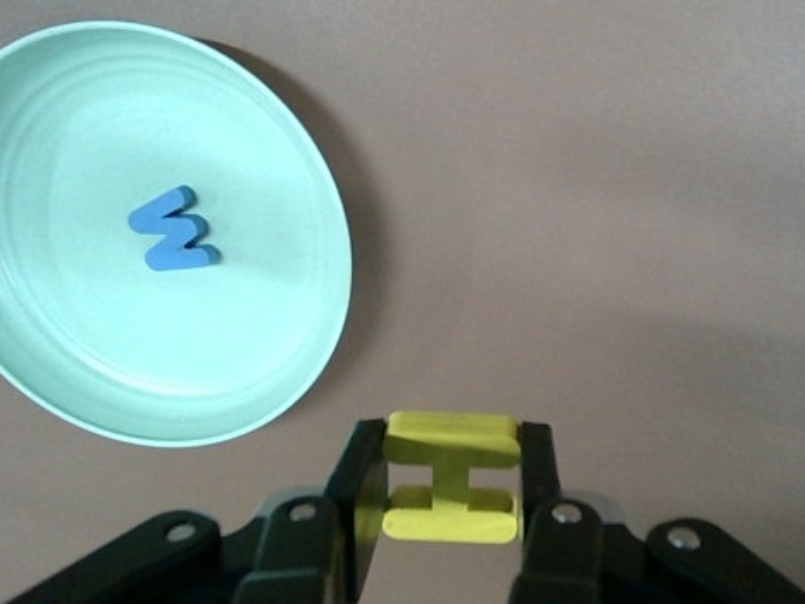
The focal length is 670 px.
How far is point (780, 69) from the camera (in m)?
0.296
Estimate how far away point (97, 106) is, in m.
0.315
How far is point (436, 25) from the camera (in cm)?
30.1
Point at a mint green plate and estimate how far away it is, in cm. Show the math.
Position in the image: (87, 118)
Edges: (143, 26), (143, 442)
Apparent size = 442 - 26 = 416 px
Physical size ≈ 19.7 cm
Distance = focal length * physical size / apparent size = 670 * 19.7 / 416 = 31.7 cm
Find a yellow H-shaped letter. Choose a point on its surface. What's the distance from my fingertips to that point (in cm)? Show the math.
Where the fingertips would meet: pixel (451, 480), depth ≈ 16.4 cm
Yellow H-shaped letter: pixel (455, 444), depth ≈ 14.2 cm
Ahead = object depth - fingertip depth = 14.2 - 16.4 = -2.2 cm
Right of the fingertips ≈ 0.2 cm
Down from the fingertips ≈ -1.6 cm
Distance = sqrt(ahead^2 + right^2 + down^2) = sqrt((-2.2)^2 + 0.2^2 + (-1.6)^2) = 2.7 cm
